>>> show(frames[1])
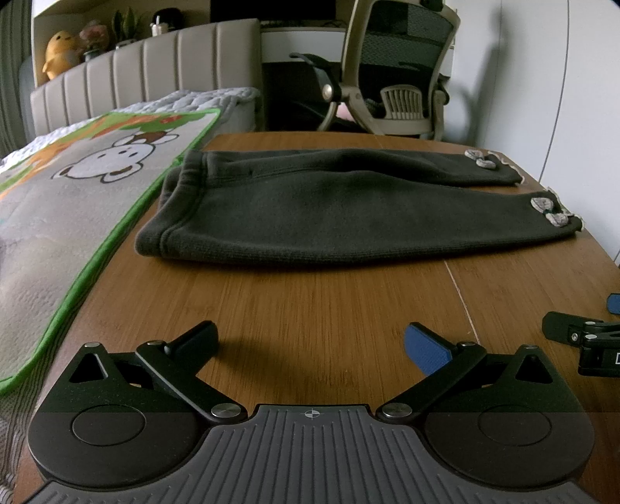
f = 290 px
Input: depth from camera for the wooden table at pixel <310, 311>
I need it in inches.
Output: 6.8 inches
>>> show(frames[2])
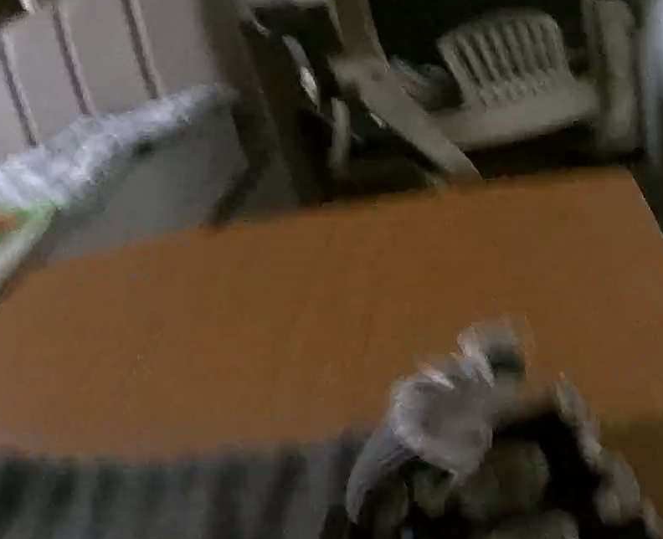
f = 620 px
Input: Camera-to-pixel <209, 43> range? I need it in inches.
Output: 49.6 inches
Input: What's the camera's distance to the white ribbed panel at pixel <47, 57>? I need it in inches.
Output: 51.9 inches
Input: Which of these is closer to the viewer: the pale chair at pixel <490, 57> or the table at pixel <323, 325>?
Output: the table
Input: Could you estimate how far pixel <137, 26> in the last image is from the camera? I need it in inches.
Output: 49.4 inches
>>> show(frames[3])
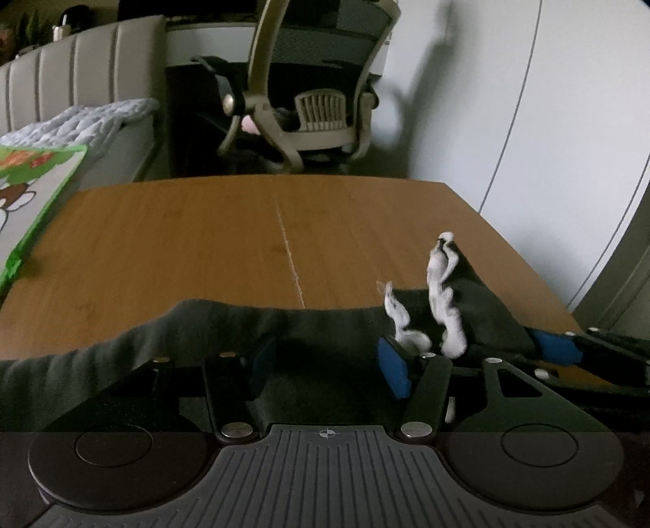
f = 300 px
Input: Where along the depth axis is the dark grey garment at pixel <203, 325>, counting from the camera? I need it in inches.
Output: 6.2 inches
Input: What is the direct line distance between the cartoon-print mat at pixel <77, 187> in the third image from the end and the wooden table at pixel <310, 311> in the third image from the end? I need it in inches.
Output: 14.7 inches
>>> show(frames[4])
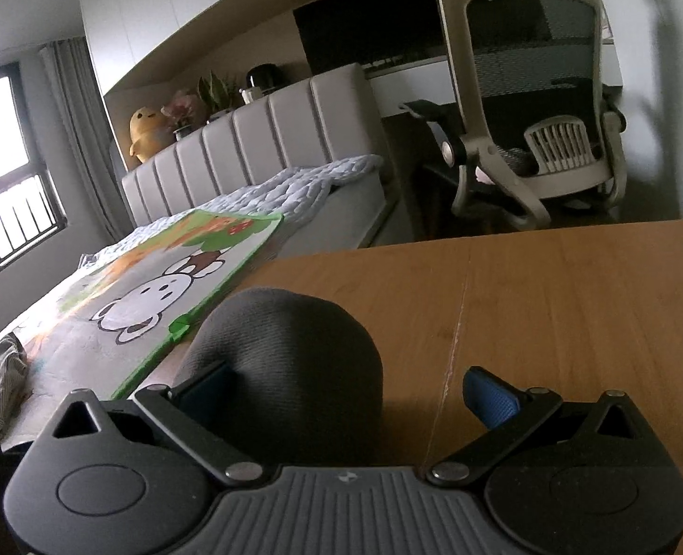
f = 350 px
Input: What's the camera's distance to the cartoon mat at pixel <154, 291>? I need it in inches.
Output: 19.5 inches
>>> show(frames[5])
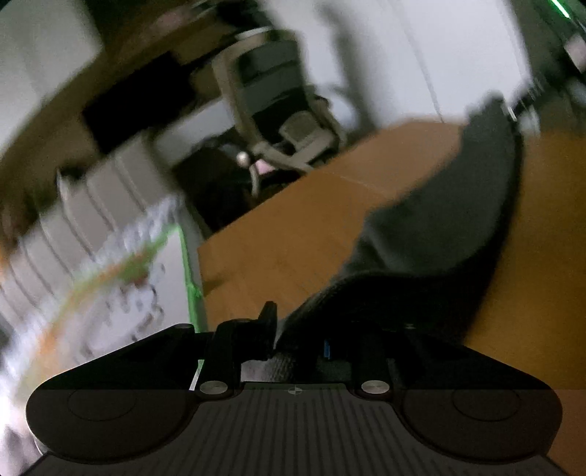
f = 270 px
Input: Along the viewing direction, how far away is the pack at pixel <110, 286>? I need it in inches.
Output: 21.7 inches
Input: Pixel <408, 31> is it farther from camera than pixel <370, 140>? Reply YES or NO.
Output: YES
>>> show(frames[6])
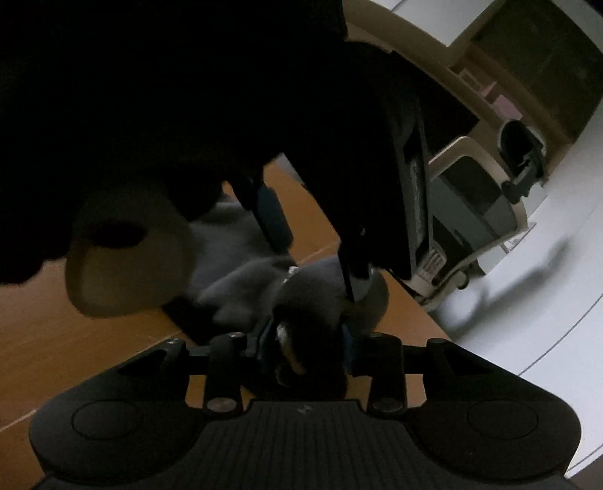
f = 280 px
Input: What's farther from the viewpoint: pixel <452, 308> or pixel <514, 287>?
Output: pixel <452, 308>
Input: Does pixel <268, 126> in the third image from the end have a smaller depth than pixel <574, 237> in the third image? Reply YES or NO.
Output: NO
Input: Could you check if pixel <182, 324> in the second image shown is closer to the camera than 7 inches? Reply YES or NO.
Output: NO
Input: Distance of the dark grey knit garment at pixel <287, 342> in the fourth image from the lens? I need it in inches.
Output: 5.0 inches
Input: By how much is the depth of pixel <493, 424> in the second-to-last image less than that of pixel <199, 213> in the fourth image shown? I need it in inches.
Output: 36.9 inches
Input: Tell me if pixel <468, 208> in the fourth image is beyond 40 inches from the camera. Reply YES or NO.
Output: NO
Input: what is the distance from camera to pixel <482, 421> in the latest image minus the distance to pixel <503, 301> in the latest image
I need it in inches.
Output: -34.5 inches
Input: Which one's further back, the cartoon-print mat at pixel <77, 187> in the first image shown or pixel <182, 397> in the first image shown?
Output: the cartoon-print mat at pixel <77, 187> in the first image shown
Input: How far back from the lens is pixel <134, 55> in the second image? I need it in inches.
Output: 50.7 inches
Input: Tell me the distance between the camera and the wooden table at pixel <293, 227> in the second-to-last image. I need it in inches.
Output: 14.4 inches
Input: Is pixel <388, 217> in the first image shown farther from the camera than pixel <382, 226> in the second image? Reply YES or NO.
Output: NO
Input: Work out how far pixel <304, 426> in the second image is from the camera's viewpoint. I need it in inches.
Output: 10.1 inches
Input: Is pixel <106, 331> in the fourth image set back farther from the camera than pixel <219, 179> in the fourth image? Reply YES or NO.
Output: NO
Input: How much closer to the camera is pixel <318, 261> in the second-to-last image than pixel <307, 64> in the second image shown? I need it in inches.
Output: 20.7 inches
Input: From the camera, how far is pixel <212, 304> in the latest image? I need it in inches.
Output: 7.1 inches
